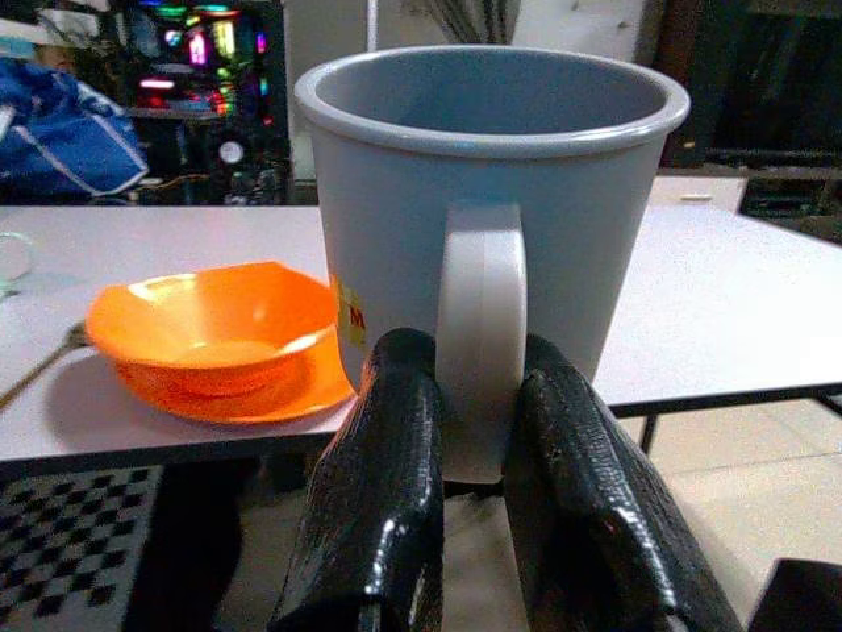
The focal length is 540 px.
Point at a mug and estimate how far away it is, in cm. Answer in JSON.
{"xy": [487, 171], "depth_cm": 8.3}
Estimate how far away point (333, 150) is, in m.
0.100
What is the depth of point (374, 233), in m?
0.101
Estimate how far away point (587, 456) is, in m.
0.061
